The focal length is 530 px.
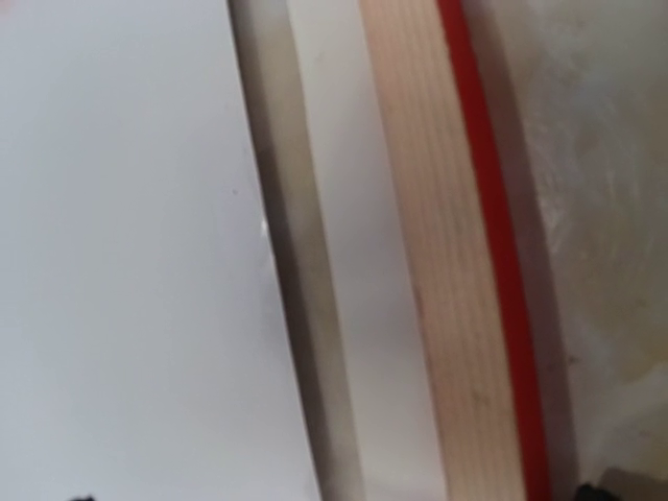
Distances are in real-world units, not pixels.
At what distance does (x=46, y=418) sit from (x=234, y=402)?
0.120 meters

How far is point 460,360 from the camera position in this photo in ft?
0.311

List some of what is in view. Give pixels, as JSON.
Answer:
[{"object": "white band", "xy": [360, 261]}]

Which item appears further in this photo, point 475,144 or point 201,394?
point 201,394

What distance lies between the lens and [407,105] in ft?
0.334

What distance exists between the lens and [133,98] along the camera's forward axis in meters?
0.168

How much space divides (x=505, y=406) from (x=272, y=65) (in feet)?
0.330

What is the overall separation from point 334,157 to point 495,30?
0.046 m

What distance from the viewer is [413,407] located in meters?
0.116

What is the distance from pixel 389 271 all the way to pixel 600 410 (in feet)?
0.174

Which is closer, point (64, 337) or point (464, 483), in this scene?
point (464, 483)

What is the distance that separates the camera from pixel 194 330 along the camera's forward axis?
0.505 feet

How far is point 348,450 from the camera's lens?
127 mm

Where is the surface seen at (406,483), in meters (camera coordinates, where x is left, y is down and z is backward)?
(-0.018, 0.054, -0.117)

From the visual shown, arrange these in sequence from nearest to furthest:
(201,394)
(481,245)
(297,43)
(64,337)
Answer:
1. (481,245)
2. (297,43)
3. (201,394)
4. (64,337)

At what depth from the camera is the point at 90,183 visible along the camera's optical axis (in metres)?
0.181

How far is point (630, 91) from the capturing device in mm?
92

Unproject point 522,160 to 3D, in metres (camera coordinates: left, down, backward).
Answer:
(-0.039, -0.018, -0.104)
